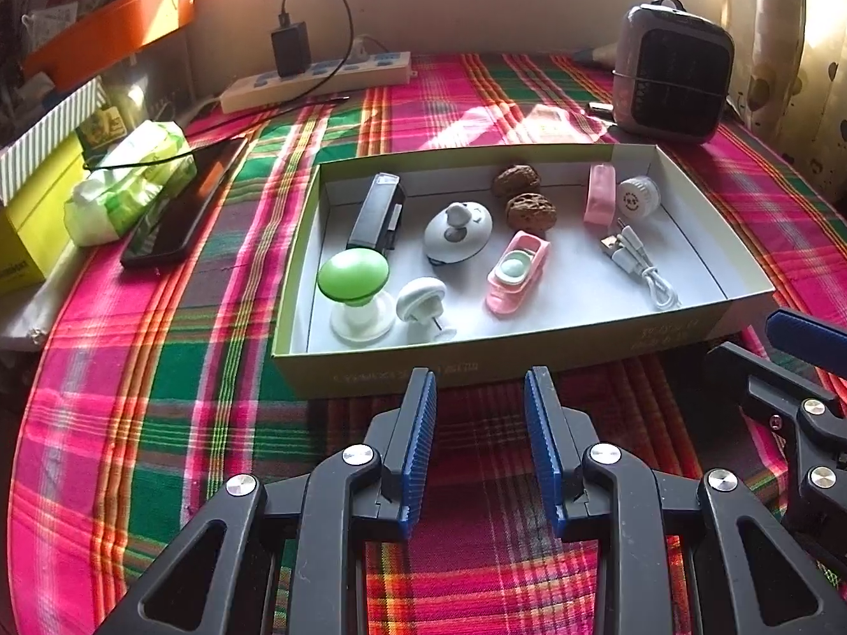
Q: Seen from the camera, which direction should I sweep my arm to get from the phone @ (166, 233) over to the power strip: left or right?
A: right
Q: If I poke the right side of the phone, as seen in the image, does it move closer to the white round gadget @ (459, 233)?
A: no
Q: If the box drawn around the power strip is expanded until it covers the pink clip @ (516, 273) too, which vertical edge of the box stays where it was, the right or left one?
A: left
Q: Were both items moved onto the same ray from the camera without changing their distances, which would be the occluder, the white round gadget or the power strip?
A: the white round gadget
